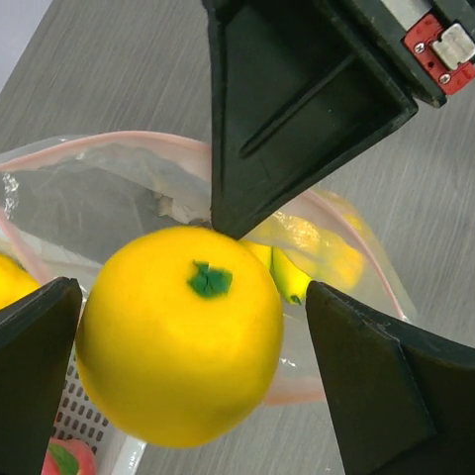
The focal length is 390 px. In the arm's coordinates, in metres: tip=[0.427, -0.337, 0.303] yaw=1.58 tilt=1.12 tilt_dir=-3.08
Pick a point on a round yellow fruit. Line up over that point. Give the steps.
Round yellow fruit: at (181, 331)
Going straight down, the gripper lands at: (192, 287)
Error right in the image ≈ 0.000 m
Error up in the image ≈ -0.016 m
Image right, in the arm's axes = (cos(yaw), sin(yaw)) = (cos(1.58), sin(1.58)) = (-0.009, 1.000)
Image up, in the arm's axes = (-sin(yaw), cos(yaw)) = (-1.000, -0.009)
Move = error right * image right + error up * image up = 0.000 * (-0.009, 1.000) + (-0.016) * (-1.000, -0.009) = (0.016, 0.000) m
Target = tip + move = (0.427, -0.337) + (0.016, 0.000) = (0.443, -0.337) m
Distance to move = sqrt(0.016^2 + 0.000^2) = 0.016 m
Lined up already (within 0.02 m)? 0.016 < 0.02, so yes
